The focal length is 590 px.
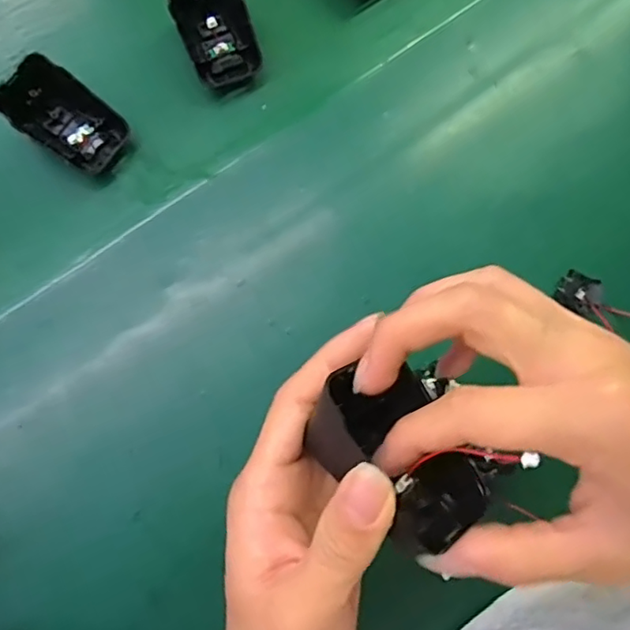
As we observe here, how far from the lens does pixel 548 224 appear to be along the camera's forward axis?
0.367 m

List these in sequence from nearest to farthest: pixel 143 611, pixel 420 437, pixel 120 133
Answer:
1. pixel 420 437
2. pixel 143 611
3. pixel 120 133

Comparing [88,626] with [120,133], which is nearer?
[88,626]

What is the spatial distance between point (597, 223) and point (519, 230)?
0.163 feet

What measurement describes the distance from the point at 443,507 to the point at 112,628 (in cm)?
20.9

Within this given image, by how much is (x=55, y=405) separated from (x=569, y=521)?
0.272 m

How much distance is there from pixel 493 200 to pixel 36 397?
0.298 meters

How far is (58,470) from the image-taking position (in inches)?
13.10

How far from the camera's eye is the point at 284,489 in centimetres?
21.9

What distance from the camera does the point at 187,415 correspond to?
1.108ft

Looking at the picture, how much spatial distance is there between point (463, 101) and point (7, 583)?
1.289 feet

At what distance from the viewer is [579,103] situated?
373 mm

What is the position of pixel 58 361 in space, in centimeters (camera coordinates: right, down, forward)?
(-14.8, 2.7, 34.4)

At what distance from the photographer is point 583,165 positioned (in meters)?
0.369

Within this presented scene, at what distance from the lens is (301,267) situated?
1.151ft

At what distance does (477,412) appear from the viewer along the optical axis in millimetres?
188

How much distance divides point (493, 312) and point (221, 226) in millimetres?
209

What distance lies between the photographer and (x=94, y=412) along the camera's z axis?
334 millimetres

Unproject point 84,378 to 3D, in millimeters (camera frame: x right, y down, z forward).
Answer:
(-131, 36, 338)

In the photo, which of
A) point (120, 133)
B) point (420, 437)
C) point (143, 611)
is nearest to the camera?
point (420, 437)

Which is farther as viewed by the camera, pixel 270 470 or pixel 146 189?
pixel 146 189

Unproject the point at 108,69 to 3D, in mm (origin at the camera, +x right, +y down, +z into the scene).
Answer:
(-135, -161, 385)

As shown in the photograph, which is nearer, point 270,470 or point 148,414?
point 270,470
